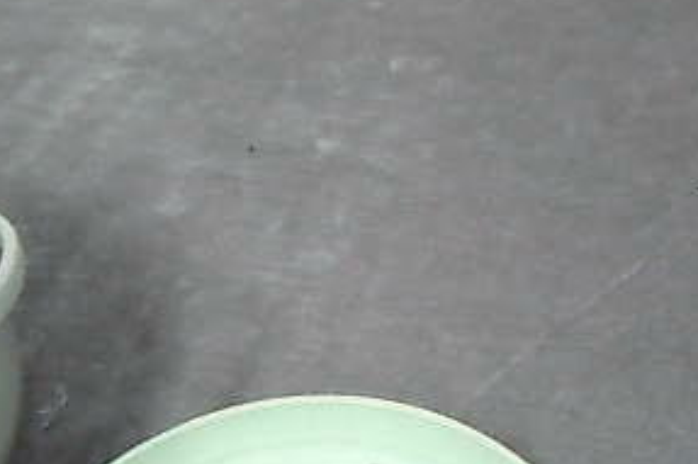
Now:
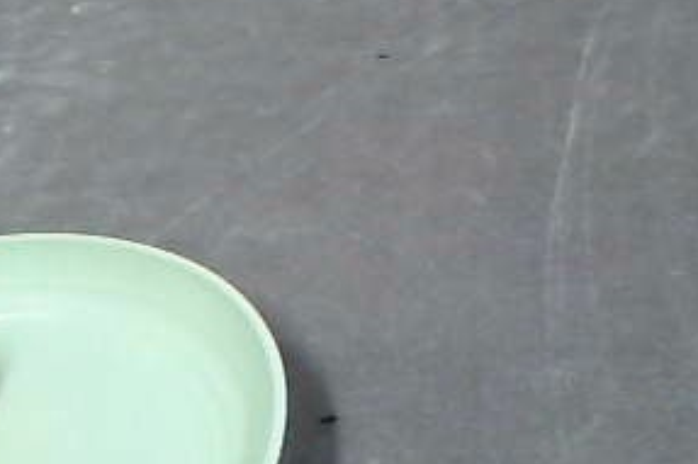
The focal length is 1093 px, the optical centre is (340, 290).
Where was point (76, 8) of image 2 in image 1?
[394, 63]
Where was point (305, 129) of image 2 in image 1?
[625, 278]
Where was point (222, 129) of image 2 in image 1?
[543, 261]
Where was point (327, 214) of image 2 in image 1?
[648, 397]
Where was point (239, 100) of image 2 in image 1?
[559, 223]
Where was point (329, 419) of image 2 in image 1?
out of view
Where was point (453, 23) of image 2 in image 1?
out of view
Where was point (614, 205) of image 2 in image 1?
out of view
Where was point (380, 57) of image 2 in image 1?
out of view
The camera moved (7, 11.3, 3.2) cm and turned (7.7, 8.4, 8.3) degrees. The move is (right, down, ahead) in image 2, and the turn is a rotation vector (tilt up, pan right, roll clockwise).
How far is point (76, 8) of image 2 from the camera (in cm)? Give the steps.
Same point in image 1: (394, 63)
Lens distortion: small
Corrected for the turn = (394, 63) rotated by (-7.7, -8.4, -8.3) degrees = (212, 218)
Disparity in y = 218 - 8 = 210 px
Pixels from centre = 218 - 290 = -72 px
Depth = (focal length * move down - pixels from centre * move ahead) / disparity = (1093 * 11.3 - (-72) * 3.2) / 210 = (12350.9 - (-230.4)) / 210 = 12581.3 / 210 = 59.9 cm
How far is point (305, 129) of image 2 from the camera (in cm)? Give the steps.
Same point in image 1: (625, 278)
Lens distortion: small
Corrected for the turn = (625, 278) rotated by (-7.7, -8.4, -8.3) degrees = (466, 395)
Disparity in y = 395 - 129 = 266 px
Pixels from centre = 395 - 290 = 105 px
Depth = (focal length * move down - pixels from centre * move ahead) / disparity = (1093 * 11.3 - 105 * 3.2) / 266 = (12350.9 - 336) / 266 = 12014.9 / 266 = 45.2 cm
